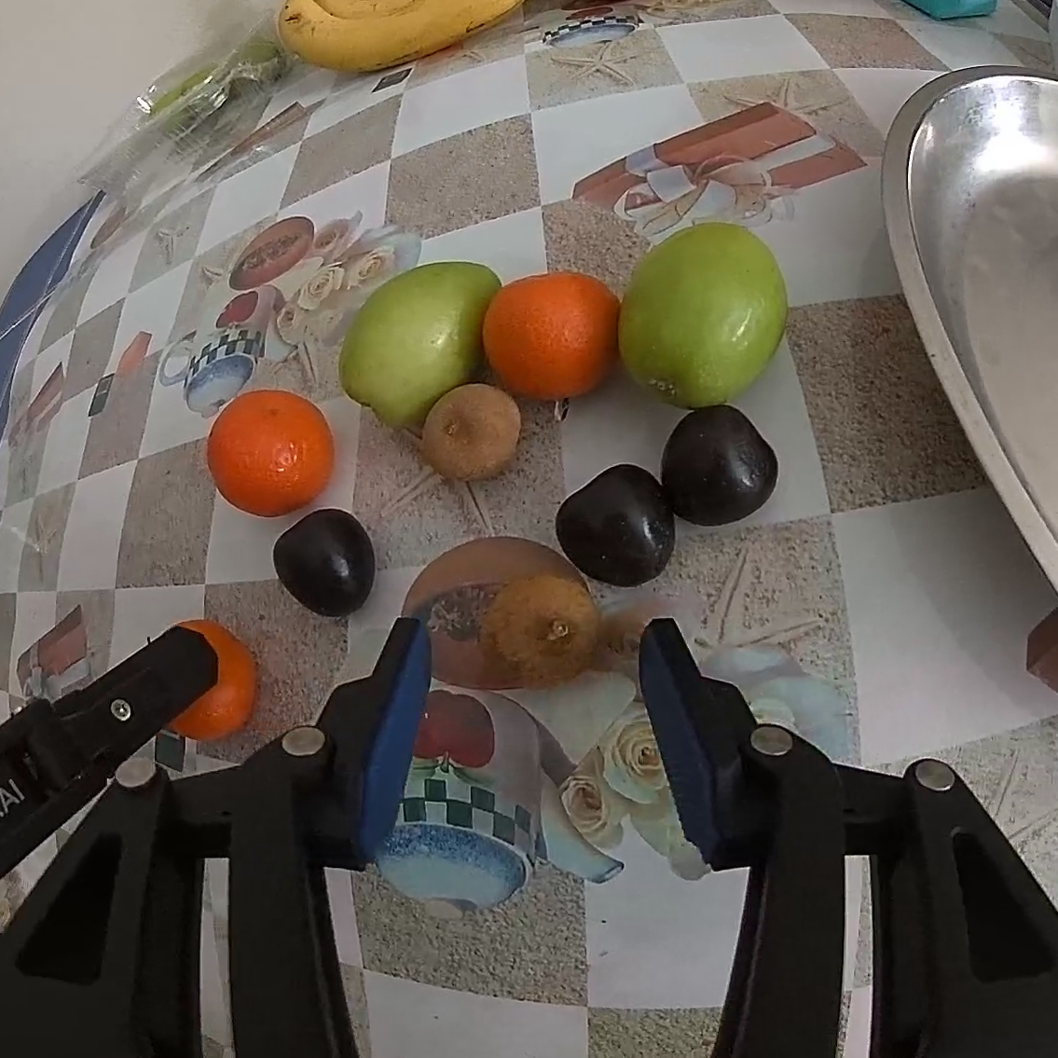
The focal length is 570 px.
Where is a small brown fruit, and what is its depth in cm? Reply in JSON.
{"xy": [473, 429], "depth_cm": 13.9}
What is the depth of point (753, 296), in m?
0.114
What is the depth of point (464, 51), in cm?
25.0
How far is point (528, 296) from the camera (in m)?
0.136
